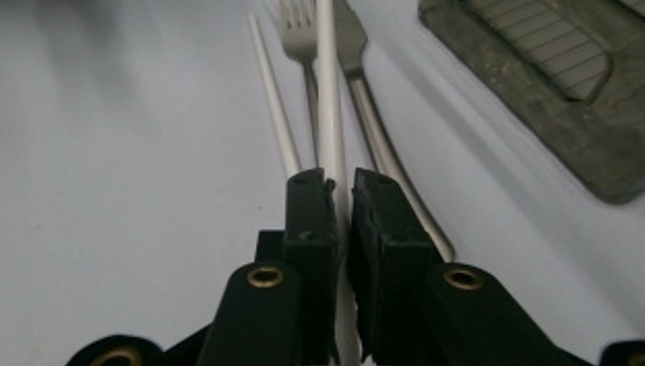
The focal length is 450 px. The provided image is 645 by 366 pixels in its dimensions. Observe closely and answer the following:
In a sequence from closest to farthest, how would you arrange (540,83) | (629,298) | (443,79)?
1. (629,298)
2. (540,83)
3. (443,79)

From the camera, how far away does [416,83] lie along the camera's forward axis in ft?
0.790

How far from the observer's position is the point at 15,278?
0.633ft

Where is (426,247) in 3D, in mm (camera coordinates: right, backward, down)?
(16, -73, 10)

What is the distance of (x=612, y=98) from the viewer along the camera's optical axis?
17.2 cm

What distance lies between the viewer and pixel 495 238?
7.61 inches

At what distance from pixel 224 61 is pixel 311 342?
216 mm

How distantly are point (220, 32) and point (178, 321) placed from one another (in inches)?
6.88

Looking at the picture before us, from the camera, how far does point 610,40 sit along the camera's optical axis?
0.531 ft

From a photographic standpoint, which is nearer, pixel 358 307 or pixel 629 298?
pixel 358 307

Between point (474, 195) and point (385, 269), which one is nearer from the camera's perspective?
point (385, 269)

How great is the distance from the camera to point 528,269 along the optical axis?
0.186 m

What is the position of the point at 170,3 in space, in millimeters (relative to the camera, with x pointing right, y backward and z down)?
(-101, -289, -119)

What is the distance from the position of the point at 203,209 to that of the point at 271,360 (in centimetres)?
16.2

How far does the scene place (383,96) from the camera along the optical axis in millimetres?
237

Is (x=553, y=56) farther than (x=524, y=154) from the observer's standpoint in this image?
Yes

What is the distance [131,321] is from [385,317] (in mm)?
143

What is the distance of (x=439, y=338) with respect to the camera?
0.208 feet

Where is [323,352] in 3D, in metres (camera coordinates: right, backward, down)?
(0.000, -0.073, 0.027)

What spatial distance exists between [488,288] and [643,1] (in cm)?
28.0

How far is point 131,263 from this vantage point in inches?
7.66

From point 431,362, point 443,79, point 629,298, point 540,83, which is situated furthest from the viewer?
point 443,79

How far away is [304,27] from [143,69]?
0.324ft
